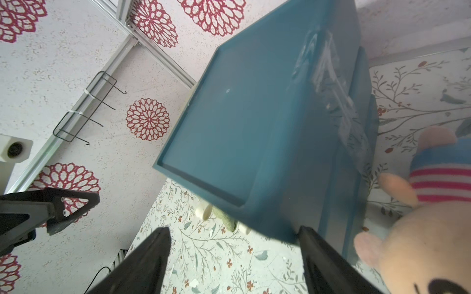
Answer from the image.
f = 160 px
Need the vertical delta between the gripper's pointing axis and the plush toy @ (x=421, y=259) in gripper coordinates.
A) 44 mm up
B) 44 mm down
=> B) 44 mm down
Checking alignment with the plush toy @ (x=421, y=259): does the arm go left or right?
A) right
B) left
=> A) right
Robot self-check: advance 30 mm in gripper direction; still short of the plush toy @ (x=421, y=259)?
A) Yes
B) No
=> B) No
